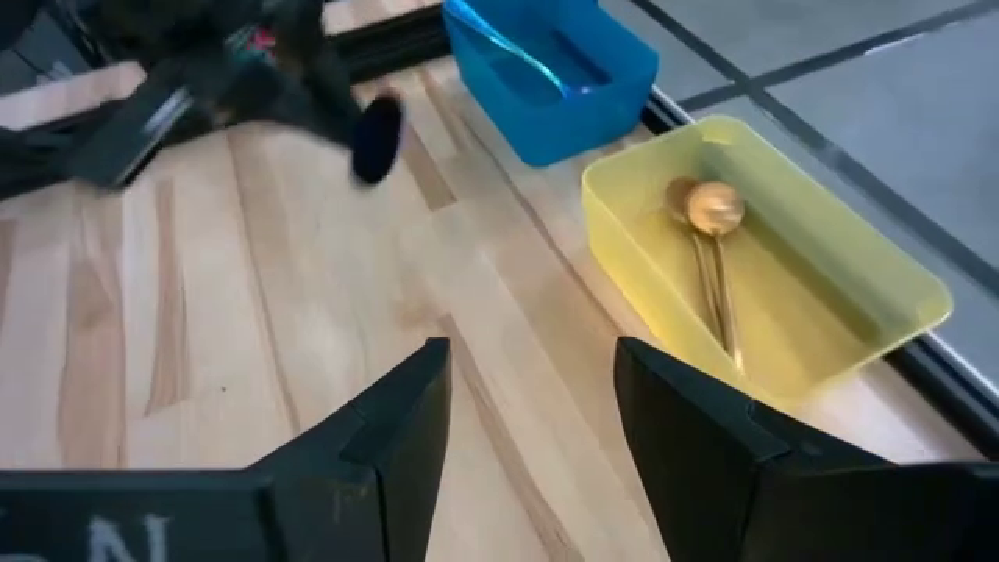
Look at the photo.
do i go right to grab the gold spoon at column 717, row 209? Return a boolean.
true
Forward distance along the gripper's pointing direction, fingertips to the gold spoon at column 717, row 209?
about 257 mm
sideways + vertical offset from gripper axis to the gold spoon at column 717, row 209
right: 146 mm / down: 26 mm
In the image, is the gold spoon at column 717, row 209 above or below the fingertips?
above
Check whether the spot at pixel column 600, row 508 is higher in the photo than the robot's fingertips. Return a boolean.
false
